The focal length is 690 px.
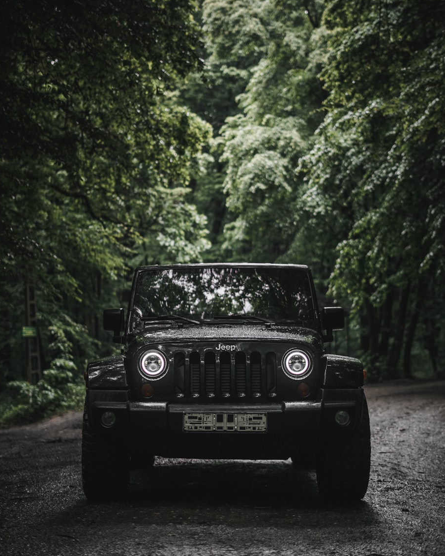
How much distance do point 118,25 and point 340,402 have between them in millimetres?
7136

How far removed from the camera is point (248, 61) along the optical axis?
94.0ft

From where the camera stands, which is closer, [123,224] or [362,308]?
[123,224]

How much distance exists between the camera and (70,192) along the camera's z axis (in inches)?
644

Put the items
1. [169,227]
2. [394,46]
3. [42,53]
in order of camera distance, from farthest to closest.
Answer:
[169,227] → [394,46] → [42,53]

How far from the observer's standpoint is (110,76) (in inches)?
432

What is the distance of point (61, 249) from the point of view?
18.0 metres

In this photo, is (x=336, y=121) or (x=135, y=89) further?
(x=336, y=121)

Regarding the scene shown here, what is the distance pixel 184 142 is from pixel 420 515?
411 inches

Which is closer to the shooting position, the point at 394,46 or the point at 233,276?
the point at 233,276

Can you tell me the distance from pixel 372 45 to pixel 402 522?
12050 millimetres

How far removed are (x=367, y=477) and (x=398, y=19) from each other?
11.6 m

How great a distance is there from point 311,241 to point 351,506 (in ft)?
63.3

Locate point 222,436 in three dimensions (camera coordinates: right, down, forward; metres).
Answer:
(0.00, 1.16, 5.01)

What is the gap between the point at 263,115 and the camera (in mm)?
24340

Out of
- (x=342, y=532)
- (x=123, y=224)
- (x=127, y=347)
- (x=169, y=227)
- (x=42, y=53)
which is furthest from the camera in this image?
(x=169, y=227)

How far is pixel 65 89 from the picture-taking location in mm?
10468

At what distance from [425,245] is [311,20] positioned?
426 inches

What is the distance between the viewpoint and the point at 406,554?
384 cm

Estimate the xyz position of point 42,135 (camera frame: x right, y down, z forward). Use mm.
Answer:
(-2783, -2197, 10683)

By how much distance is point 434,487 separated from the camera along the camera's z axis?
576cm

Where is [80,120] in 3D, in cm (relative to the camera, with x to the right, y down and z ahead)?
(-238, -264, 1155)

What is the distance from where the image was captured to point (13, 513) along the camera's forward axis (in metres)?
5.00
